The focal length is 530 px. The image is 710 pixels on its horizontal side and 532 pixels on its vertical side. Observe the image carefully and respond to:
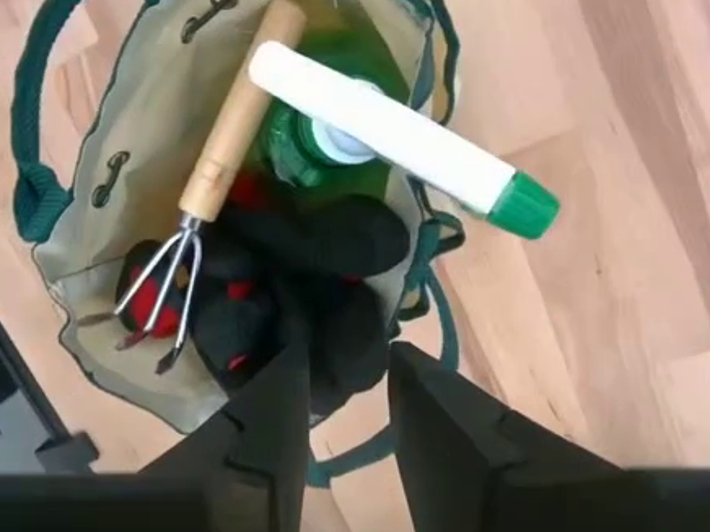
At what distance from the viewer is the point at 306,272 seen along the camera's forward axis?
214 mm

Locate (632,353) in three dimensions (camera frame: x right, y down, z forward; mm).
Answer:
(165, 53, 331)

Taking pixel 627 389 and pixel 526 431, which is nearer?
pixel 526 431

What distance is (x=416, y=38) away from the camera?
0.544 ft

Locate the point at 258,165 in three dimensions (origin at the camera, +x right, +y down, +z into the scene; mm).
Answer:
(-47, -49, 252)

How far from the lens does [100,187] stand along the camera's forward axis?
0.691 ft

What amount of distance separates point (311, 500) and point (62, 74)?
1.149 feet

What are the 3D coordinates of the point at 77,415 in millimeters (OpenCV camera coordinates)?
(-228, 123, 411)

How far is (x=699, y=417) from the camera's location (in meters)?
0.34

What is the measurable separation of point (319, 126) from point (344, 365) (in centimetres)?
8.0

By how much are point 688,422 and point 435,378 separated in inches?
12.77

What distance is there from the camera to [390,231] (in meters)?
0.18

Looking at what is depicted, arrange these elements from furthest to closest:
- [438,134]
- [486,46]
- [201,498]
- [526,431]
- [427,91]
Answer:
1. [486,46]
2. [427,91]
3. [438,134]
4. [526,431]
5. [201,498]

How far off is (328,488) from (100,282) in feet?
0.82

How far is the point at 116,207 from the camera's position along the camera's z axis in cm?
22.6

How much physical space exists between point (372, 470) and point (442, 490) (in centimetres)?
33.0

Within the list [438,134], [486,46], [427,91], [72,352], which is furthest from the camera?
[486,46]

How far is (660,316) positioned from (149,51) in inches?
11.97

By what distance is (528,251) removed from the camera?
1.050ft

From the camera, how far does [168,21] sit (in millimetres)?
178

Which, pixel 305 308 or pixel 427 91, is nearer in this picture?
pixel 427 91

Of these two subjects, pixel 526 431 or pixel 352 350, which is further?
pixel 352 350

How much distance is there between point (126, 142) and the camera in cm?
20.6
